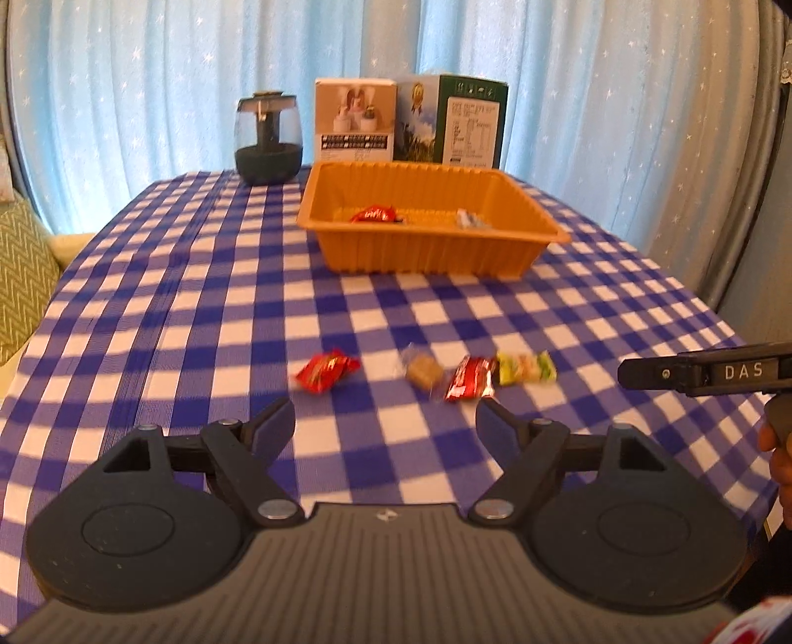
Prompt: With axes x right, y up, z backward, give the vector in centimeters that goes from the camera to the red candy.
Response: (-3.9, -3.7, -23.6)

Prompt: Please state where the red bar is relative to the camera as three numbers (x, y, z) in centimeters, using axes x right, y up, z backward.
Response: (5.6, -4.4, -24.5)

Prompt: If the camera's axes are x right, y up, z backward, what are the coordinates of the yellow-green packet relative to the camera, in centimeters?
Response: (10.2, -4.1, -25.7)

